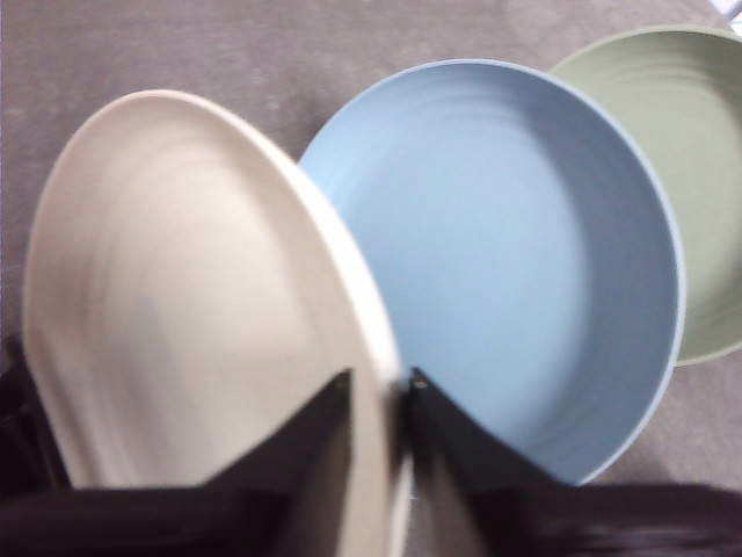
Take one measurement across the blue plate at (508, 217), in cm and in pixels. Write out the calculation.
Real size ~ 17.6 cm
Edges: (424, 66), (623, 449)
Size in the image = sqrt((623 - 424)**2 + (449 - 66)**2) = 432 px
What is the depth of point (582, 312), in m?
0.223
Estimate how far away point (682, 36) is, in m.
0.289
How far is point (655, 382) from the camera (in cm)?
19.0
